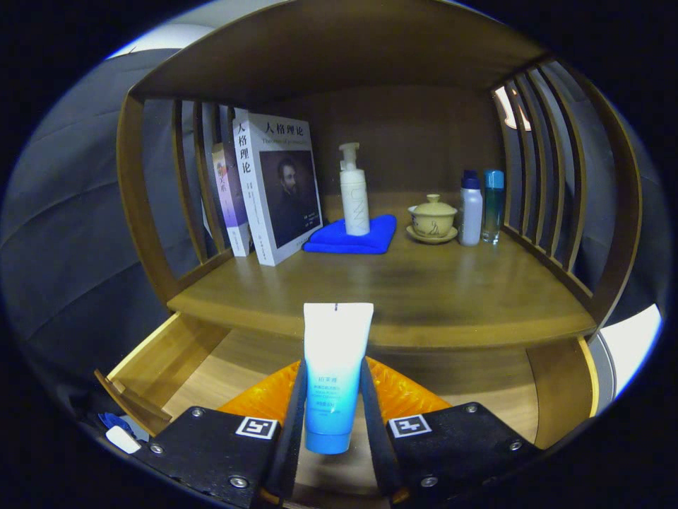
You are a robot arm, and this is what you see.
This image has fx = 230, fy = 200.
The additional distance from the camera to the white pump bottle at pixel (355, 191), beyond the spot at pixel (364, 279), is 96 millimeters.
Between the bench at pixel (424, 297) and the saucer at pixel (433, 240), the one closer to the camera is the bench.
In the comparison between the folded blue cloth at pixel (357, 243) and the spot at pixel (414, 408), the closer to the camera is the spot at pixel (414, 408).
